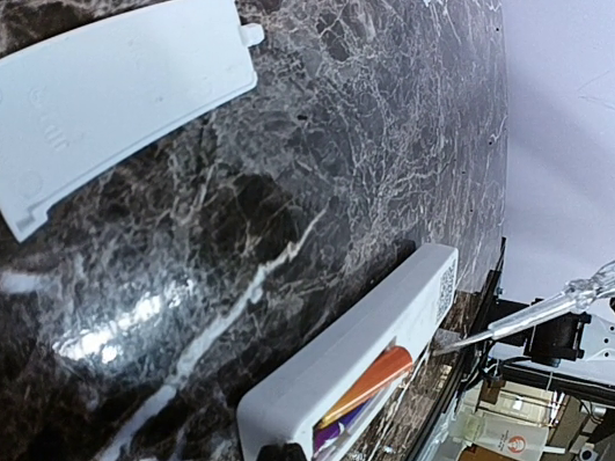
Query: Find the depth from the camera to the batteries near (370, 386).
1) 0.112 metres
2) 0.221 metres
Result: 1) 0.112 metres
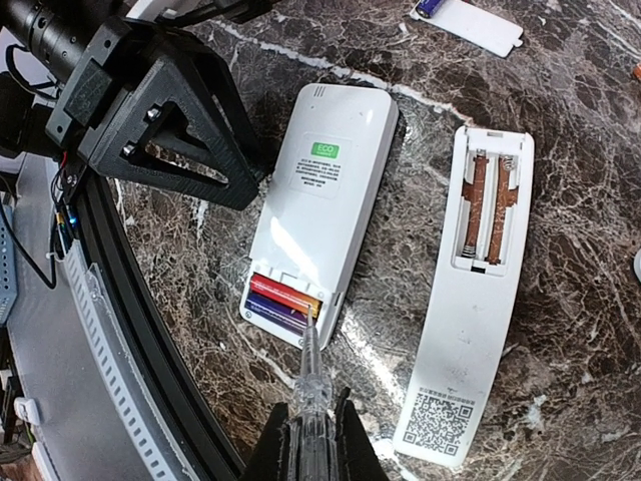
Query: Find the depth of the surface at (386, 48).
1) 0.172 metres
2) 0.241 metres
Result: 1) 0.172 metres
